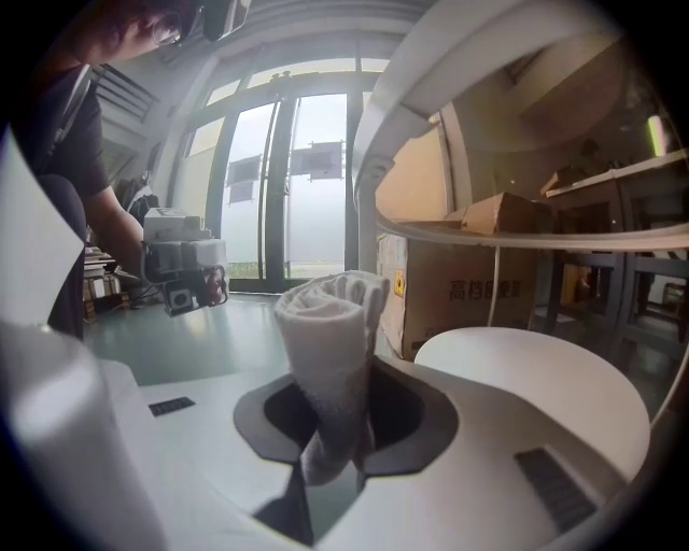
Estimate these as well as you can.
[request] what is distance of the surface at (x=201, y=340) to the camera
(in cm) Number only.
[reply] 61.2
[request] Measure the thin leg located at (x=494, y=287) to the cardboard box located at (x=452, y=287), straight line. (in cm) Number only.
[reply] 13.9
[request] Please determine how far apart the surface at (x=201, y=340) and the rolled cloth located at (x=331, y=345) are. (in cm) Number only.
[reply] 93.9
